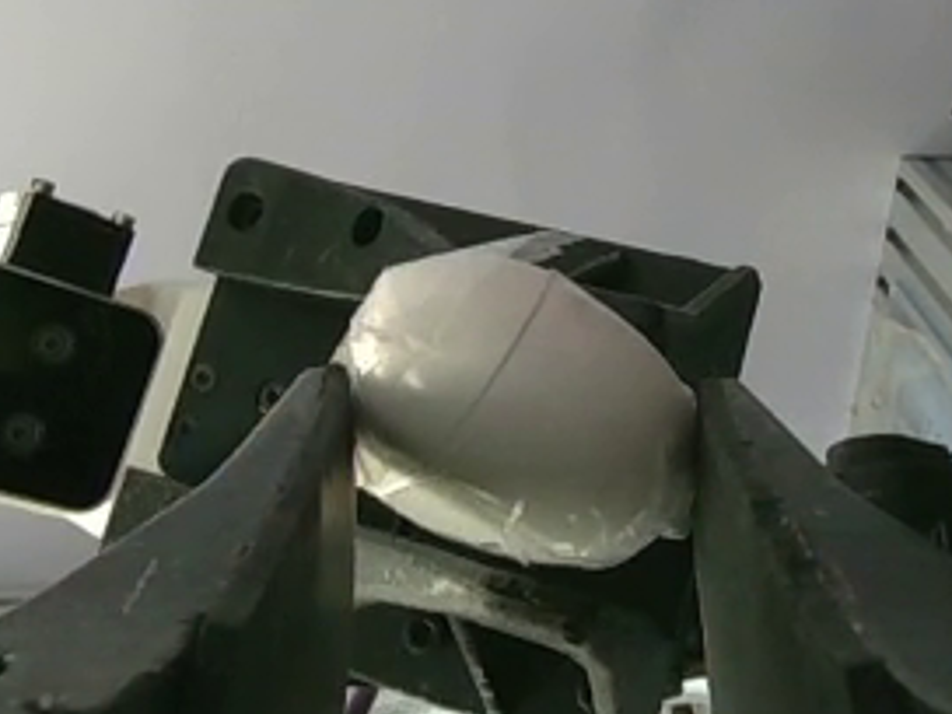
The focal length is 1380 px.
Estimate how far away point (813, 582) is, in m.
0.087
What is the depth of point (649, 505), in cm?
14.0
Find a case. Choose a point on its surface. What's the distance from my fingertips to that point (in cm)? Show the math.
Where the fingertips would meet: at (533, 400), depth ≈ 14.9 cm
Case: at (505, 386), depth ≈ 13.8 cm
Ahead = object depth − fingertip depth = 13.8 − 14.9 = -1.1 cm
Right of the fingertips ≈ -0.3 cm
Down from the fingertips ≈ -0.3 cm
Distance = √(ahead² + right² + down²) = √((-1.1)² + (-0.3)² + (-0.3)²) = 1.2 cm
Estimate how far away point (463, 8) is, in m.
0.683
